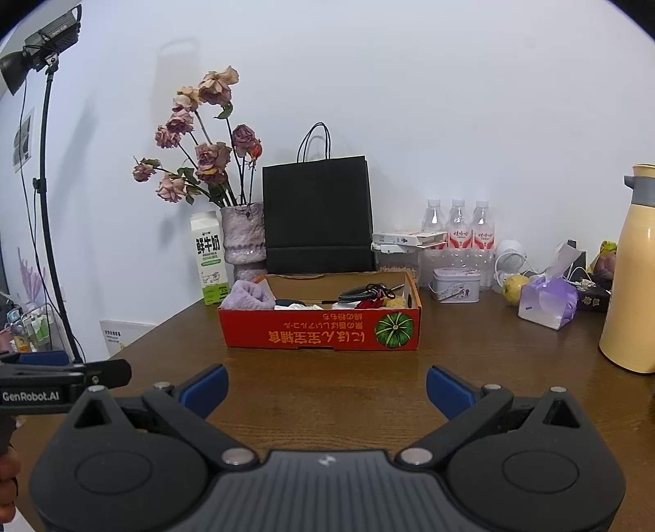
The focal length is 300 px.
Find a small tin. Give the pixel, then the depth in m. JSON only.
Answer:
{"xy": [455, 285], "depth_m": 0.624}

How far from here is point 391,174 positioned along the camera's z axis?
709 mm

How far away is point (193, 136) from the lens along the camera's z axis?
2.541ft

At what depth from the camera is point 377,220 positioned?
75.5 cm

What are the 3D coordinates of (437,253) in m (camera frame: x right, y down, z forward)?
(0.259, -0.100, 0.692)

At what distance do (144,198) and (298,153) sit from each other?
58.0 centimetres

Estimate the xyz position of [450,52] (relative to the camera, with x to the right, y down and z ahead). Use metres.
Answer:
(0.316, -0.633, 0.559)

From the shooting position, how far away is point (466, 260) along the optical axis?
2.238ft

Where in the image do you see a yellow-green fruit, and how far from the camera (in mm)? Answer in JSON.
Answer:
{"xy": [515, 289], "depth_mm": 552}

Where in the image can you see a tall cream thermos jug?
(635, 278)

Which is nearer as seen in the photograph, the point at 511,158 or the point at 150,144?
the point at 511,158

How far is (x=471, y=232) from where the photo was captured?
0.669 metres

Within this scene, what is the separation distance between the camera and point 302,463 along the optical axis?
0.175 ft

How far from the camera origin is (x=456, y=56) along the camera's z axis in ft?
1.833

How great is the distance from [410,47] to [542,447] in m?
0.877

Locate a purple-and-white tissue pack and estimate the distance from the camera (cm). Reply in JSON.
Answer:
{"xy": [547, 301], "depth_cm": 46.5}

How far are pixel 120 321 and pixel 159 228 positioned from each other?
1.616 ft

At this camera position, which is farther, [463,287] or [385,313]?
[463,287]

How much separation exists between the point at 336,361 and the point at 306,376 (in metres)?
0.055

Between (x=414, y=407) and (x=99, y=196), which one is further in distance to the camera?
(x=99, y=196)

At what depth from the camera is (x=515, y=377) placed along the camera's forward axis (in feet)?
1.141
